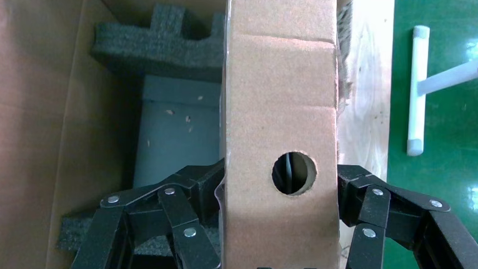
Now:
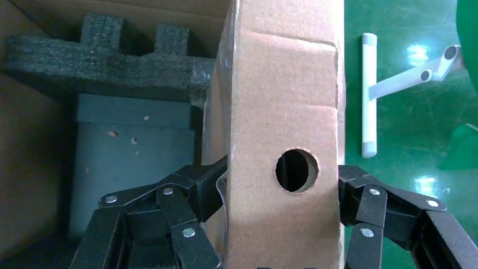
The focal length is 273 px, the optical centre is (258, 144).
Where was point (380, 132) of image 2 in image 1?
[428, 130]
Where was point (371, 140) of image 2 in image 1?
[418, 138]
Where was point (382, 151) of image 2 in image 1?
[430, 150]
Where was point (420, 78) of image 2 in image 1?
[477, 71]
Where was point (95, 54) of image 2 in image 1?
[162, 38]
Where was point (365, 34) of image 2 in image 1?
[416, 27]
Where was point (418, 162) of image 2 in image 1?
[471, 164]
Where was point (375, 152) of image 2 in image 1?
[421, 150]
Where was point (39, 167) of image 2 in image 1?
[110, 137]
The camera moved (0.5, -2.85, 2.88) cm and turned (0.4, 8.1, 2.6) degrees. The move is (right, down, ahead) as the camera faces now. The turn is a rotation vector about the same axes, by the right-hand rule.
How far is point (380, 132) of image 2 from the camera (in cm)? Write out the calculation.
Same point in image 1: (428, 130)
Lens distortion: small
With the camera's turn undone = (428, 130) rotated by (-0.4, -8.1, -2.6) degrees = (378, 127)
Shift in y = 127 − 132 = -5 px, too small to triangulate
Depth by eye ≈ 125.9 cm
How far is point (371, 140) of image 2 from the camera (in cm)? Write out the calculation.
Same point in image 1: (418, 138)
Lens distortion: small
With the camera's turn undone = (418, 138) rotated by (-0.4, -8.1, -2.6) degrees = (369, 134)
Shift in y = 134 − 140 = -6 px, too small to triangulate
Depth by eye ≈ 121.9 cm
